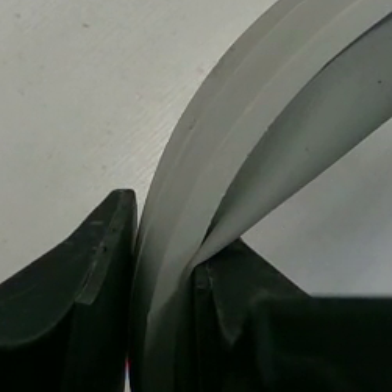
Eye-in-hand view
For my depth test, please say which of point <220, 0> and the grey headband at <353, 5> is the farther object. Point <220, 0>.
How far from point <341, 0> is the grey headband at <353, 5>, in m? About 0.003 meters.
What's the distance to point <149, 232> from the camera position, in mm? About 106 millimeters.
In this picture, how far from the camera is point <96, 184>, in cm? About 42.6 centimeters.
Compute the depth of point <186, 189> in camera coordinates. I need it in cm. About 9.8 centimeters.
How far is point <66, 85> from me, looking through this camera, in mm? About 431 millimeters.
